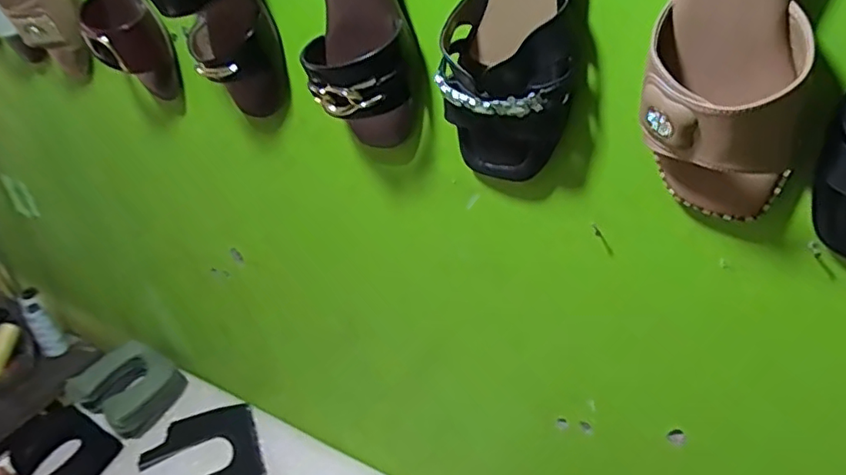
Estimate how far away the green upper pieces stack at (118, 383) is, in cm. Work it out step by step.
Edges: (93, 363), (165, 413)
True span ~ 14.8 cm
Span in pixels = sqrt((165 - 93)**2 + (413 - 363)**2) = 88 px
Focal length ~ 600 px
Depth = focal length * true span / span in pixels = 600 * 14.8 / 88 = 100.9 cm
